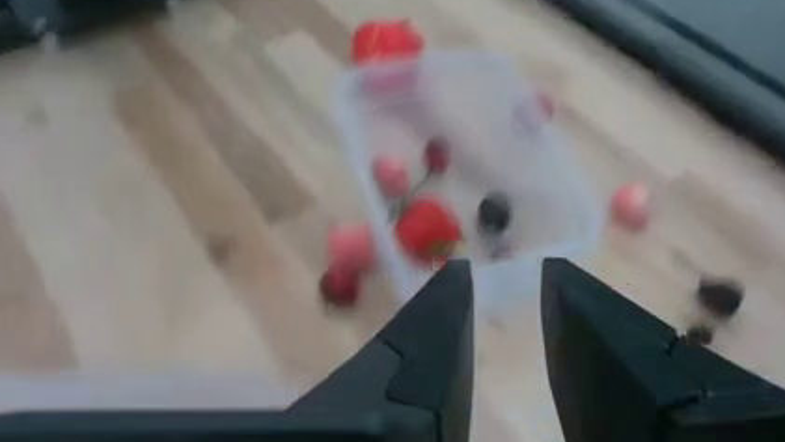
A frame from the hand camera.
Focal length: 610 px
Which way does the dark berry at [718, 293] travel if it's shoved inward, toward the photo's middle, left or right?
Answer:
left
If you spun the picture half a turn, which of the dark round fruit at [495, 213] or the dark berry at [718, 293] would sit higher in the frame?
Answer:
the dark berry
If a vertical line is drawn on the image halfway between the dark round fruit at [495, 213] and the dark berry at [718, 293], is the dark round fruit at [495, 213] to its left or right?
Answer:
left
